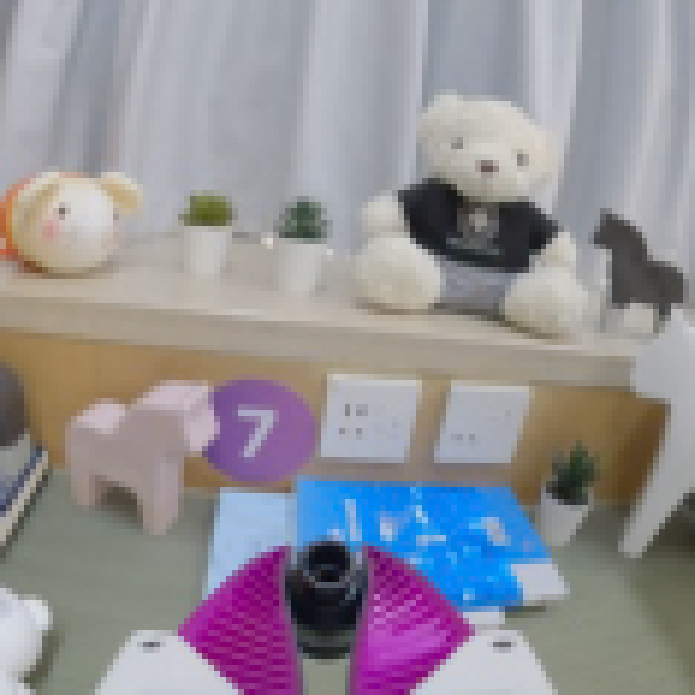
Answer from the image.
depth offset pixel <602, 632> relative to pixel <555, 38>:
-342 mm
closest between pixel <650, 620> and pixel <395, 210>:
pixel <650, 620>
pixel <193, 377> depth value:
470 mm
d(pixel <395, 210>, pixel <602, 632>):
474 mm
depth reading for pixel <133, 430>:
398 mm
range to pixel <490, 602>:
389 mm
